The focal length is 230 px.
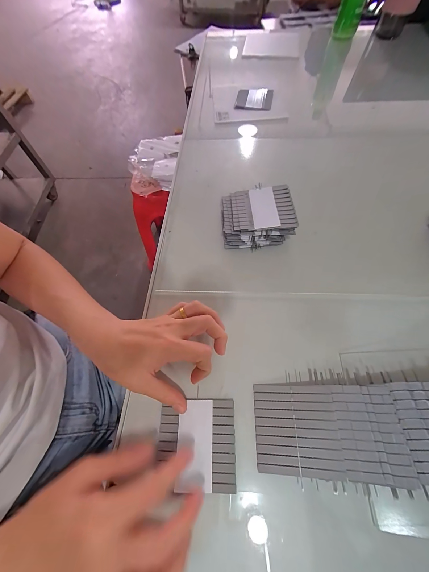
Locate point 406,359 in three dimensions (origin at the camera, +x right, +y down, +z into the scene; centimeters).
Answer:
(22.2, 8.4, 26.6)

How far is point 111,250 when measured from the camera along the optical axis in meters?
1.447

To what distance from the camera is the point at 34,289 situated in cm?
27.6

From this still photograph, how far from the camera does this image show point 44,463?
0.923 ft

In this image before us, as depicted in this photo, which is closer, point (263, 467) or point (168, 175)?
point (263, 467)

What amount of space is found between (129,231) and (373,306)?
144.5 centimetres

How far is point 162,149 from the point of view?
862mm

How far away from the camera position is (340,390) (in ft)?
0.774

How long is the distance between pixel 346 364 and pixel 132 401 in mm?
246

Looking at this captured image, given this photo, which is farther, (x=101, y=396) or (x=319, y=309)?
(x=101, y=396)

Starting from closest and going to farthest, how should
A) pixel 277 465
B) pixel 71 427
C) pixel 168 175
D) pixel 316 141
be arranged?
pixel 277 465, pixel 71 427, pixel 316 141, pixel 168 175

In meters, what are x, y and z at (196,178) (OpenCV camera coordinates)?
(-0.035, -0.205, 0.440)

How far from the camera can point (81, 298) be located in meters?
0.282

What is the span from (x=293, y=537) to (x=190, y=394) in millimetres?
149

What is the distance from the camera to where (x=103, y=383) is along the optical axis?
38.3cm

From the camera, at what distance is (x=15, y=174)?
4.671ft

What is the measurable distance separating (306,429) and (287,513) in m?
0.071

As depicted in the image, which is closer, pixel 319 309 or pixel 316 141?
pixel 319 309

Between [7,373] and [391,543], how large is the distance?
16.49 inches

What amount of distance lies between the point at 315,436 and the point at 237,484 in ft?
0.283

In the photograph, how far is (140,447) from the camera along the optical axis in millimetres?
218

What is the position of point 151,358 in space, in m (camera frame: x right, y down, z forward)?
(-0.062, 0.072, 0.228)

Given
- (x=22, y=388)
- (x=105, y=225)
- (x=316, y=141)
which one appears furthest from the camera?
(x=105, y=225)
